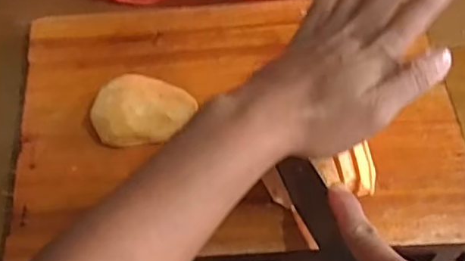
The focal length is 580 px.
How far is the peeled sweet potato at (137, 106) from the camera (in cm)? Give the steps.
Endpoints: (89, 109), (198, 109)
Actual span ≈ 8.7 cm
Span in pixels = 198 − 89 = 109 px
Distance from the camera = focal length × actual span / span in pixels = 580 × 8.7 / 109 = 46.3 cm
